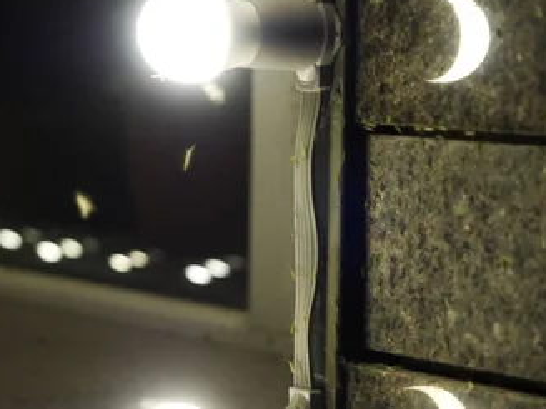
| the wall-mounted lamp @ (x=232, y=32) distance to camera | 71.2 cm |
